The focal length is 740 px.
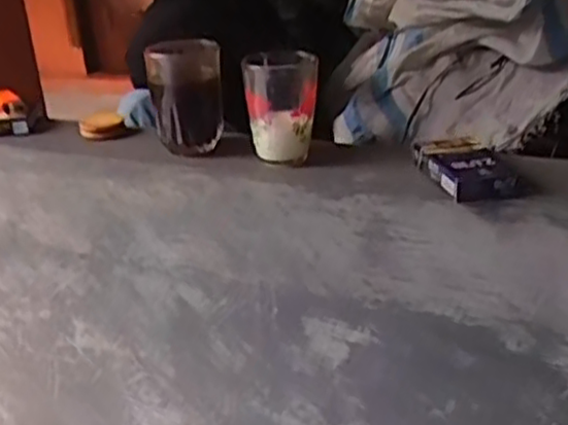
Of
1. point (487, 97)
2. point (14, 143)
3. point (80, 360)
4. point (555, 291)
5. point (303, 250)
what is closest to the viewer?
point (555, 291)

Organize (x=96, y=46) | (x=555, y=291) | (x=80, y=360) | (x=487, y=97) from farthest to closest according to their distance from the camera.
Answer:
(x=96, y=46), (x=487, y=97), (x=80, y=360), (x=555, y=291)

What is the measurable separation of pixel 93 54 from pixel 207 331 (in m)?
2.11

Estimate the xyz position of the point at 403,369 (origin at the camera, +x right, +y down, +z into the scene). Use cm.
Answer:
(10.6, 14.0, 66.5)

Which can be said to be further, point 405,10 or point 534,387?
point 405,10

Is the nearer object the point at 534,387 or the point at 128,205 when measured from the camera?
the point at 534,387

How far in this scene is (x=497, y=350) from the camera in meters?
0.62

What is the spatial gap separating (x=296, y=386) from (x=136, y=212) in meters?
0.23

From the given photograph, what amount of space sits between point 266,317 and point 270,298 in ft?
0.08

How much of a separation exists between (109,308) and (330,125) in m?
1.34

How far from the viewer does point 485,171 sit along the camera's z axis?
0.58 m

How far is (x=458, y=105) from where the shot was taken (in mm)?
1792

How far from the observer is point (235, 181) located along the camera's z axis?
2.170 feet

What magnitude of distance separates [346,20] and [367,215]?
66.05 inches

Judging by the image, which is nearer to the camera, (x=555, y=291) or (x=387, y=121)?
(x=555, y=291)

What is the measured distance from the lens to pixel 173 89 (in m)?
0.67

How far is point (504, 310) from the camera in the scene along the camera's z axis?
60.6 cm

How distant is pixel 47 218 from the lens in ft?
2.54

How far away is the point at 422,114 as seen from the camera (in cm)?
183.7

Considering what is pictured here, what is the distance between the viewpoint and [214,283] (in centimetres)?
71.7

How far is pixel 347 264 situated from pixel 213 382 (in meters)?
0.22

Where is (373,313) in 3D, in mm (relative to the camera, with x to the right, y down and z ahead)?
(79, 89, 656)

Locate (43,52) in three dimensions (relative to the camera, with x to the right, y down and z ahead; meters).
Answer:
(-0.886, -0.589, 2.706)
